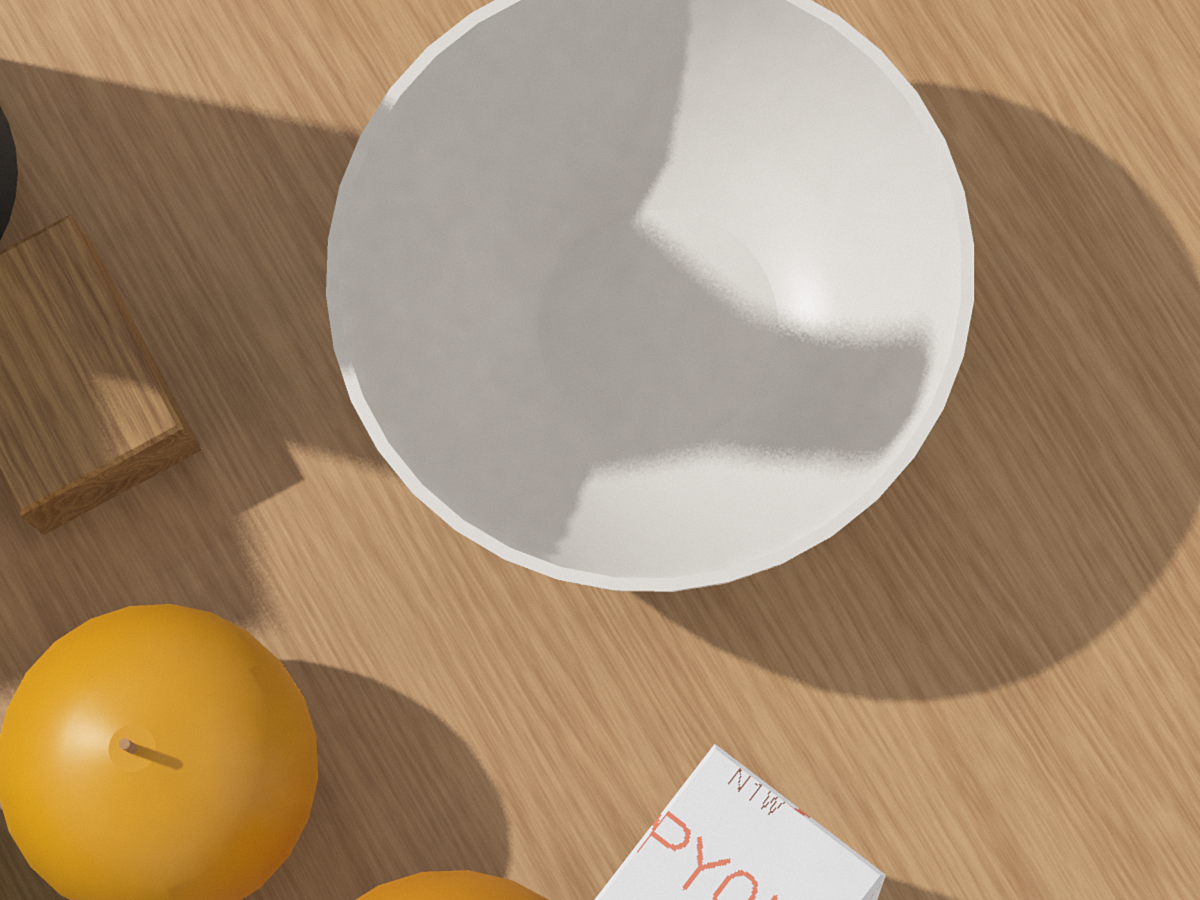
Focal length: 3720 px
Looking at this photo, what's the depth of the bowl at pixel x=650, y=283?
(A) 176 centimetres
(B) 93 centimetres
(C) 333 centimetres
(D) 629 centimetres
B
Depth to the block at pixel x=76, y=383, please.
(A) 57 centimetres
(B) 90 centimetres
B
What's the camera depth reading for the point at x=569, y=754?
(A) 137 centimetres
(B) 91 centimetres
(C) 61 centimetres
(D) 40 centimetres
B
